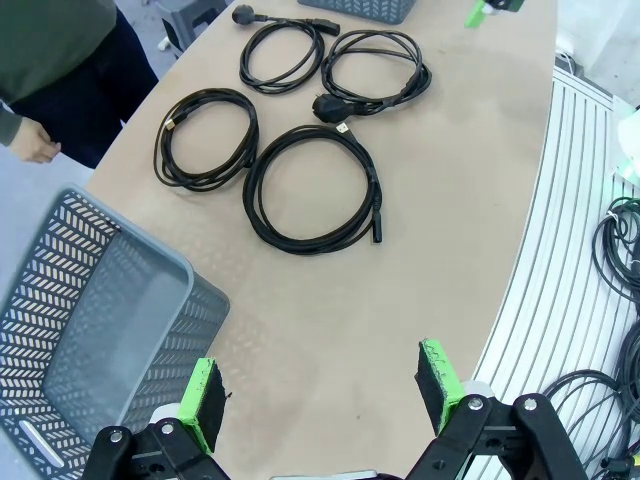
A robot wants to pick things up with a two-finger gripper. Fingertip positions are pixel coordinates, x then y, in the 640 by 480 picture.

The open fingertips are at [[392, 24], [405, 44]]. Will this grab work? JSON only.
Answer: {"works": false, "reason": "finger_hits_object"}

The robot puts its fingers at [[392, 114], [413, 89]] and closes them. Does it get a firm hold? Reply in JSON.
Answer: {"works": false, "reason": "finger_hits_object"}

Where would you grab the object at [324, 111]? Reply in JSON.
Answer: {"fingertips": [[314, 127], [342, 84]]}

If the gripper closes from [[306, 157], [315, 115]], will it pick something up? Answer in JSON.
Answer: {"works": false, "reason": "blocked"}

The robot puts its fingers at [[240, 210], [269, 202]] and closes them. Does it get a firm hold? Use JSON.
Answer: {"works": true}

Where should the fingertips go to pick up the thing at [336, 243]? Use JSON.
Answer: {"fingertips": [[237, 205], [272, 196]]}

